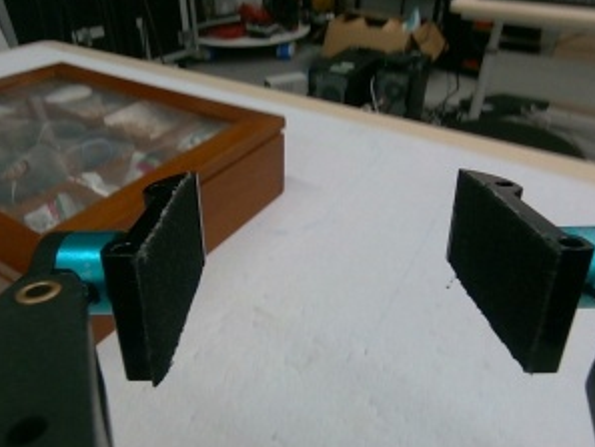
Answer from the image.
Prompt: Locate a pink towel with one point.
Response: I can't see the pink towel here.

